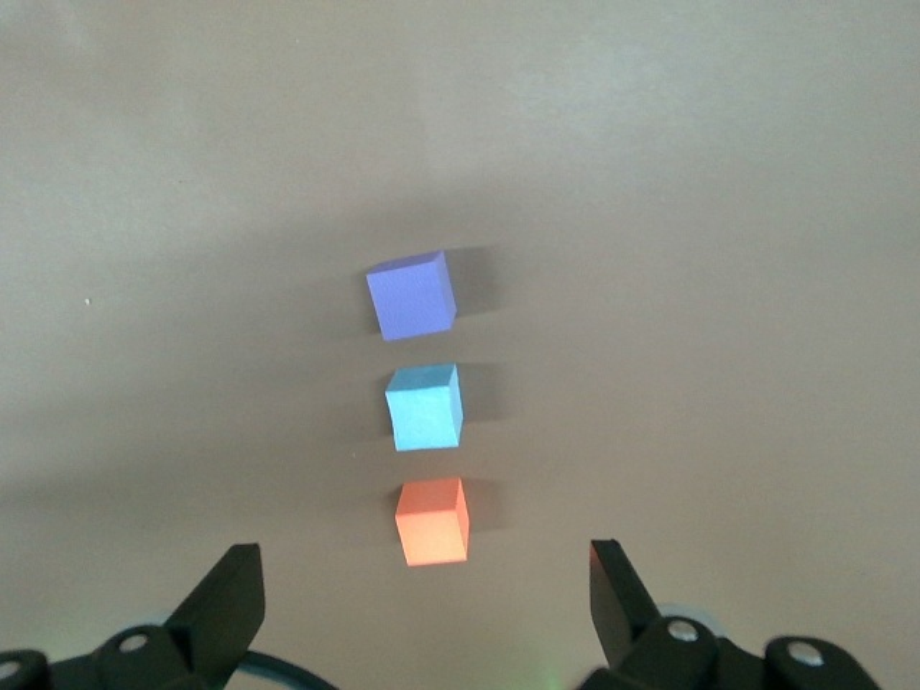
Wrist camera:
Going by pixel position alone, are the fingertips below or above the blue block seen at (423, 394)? In the photo, the fingertips are below the blue block seen at (423, 394).
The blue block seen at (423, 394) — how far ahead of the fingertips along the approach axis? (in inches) The blue block seen at (423, 394) is 13.3 inches ahead.
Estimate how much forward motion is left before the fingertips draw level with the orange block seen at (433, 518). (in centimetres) 36.8 centimetres more.
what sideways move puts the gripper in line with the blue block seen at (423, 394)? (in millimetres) Should be 22 millimetres to the left.
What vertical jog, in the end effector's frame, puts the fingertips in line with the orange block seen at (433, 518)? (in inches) The gripper's vertical error to the orange block seen at (433, 518), expressed in its own frame, is 6.0 inches down.
